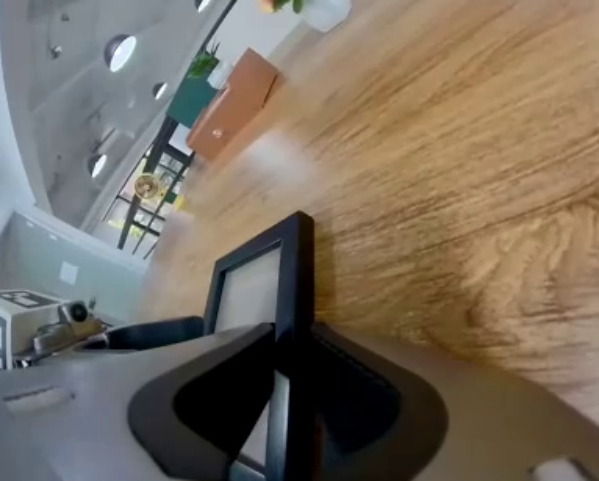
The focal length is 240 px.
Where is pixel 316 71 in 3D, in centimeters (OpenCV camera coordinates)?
(2.3, -21.6, 25.8)

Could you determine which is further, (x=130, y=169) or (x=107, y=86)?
(x=130, y=169)

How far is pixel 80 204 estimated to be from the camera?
423.5cm

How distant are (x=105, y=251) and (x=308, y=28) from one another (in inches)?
131.84

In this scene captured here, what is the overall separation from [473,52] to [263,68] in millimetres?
423

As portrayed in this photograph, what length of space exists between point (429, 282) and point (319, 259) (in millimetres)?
64

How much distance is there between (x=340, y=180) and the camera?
0.148 metres

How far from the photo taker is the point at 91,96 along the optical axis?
3107 millimetres

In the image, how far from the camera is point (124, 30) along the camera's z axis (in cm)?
270.6

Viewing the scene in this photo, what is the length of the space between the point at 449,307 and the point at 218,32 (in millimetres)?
937

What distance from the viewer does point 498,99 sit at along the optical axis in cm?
7.9

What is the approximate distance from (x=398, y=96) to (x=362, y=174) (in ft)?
0.203

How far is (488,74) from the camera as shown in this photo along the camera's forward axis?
0.278 ft

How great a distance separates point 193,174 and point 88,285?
3.248 metres

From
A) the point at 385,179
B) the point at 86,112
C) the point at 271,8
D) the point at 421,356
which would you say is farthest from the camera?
the point at 86,112

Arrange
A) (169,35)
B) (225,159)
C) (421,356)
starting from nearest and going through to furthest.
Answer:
(421,356)
(225,159)
(169,35)

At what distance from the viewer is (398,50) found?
0.148 metres

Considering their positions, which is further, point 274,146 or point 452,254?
point 274,146

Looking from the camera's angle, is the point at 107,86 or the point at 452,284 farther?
the point at 107,86

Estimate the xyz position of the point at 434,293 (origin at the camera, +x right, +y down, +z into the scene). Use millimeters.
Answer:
(50, 21, 82)

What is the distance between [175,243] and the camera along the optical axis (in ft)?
1.582

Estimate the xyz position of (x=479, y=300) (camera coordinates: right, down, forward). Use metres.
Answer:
(0.061, 0.022, 0.069)

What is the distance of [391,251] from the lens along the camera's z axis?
0.338 ft
